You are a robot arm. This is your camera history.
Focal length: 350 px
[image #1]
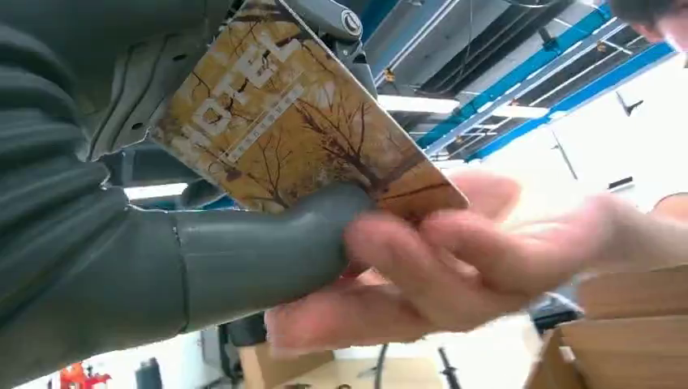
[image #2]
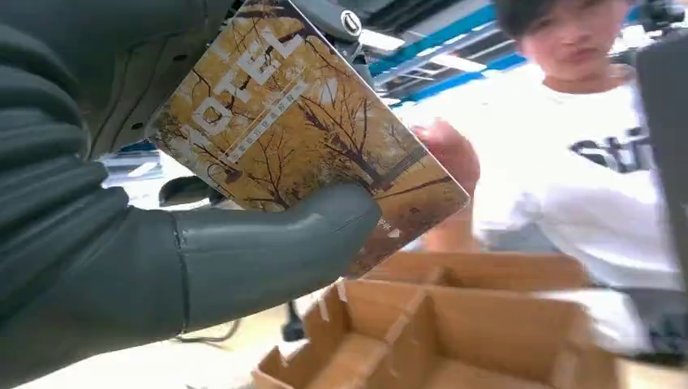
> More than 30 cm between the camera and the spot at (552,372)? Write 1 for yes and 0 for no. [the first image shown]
0
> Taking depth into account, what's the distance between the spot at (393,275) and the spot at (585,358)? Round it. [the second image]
Roughly 16 cm
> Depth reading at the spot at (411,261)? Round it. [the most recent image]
Roughly 28 cm
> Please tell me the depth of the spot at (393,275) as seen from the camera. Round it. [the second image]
Roughly 30 cm
